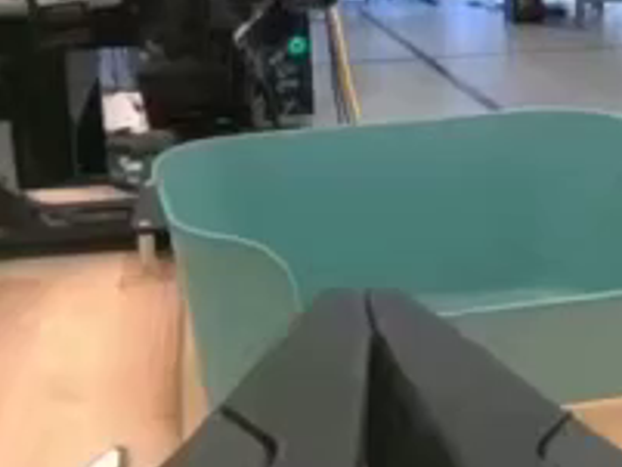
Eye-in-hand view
Depth of pixel (218, 347) from the viewer in mm? Tell me briefly. That's 438 mm.
Depth of pixel (425, 363) from the viewer in mm? Tell me briefly. That's 86 mm.
Depth of pixel (379, 446) from the viewer in mm? Tell me briefly. That's 91 mm.
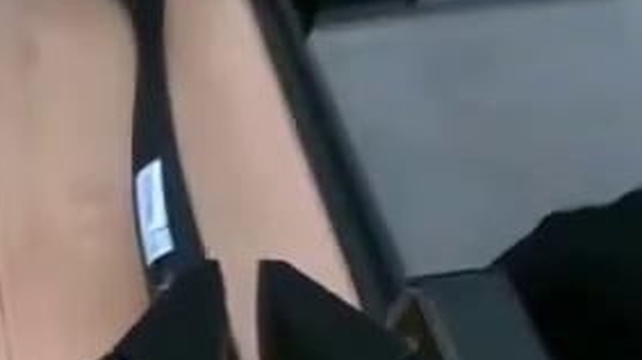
Depth of pixel (383, 110) from the viewer in mm? Tell me briefly. That's 1560 mm.
Depth of pixel (285, 222) from the viewer in mm? Tell me briefly. That's 292 mm.
Depth of pixel (114, 103) from the viewer in mm? Tell me briefly. That's 318 mm.
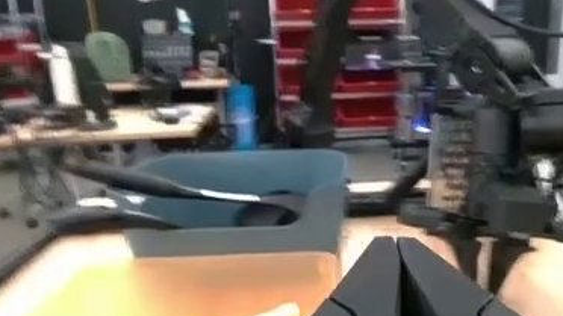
Depth of pixel (273, 14) from the viewer in mm? Tell me briefly. That's 4217 mm.
Depth of pixel (244, 70) from the viewer in mm? Tell me briefly. That's 4215 mm.
Depth of pixel (432, 34) from the viewer in mm? Tell me briefly. That's 501 mm.
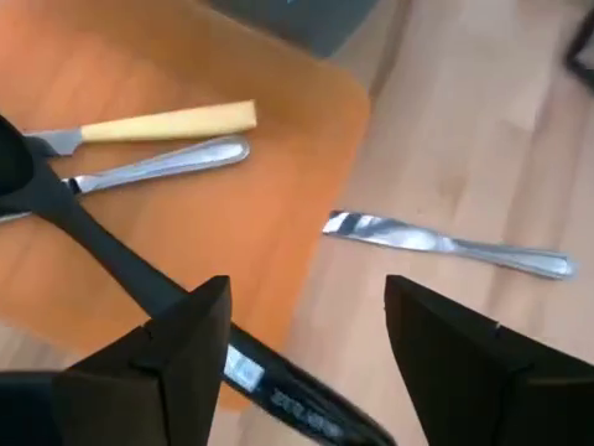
Depth of pixel (413, 358) from the viewer in mm? Tell me briefly. That's 88 mm.
Depth of pixel (50, 124) from the viewer in mm? Tell me briefly. That's 239 mm.
Depth of pixel (182, 264) from the viewer in mm? Tell me briefly. That's 244 mm.
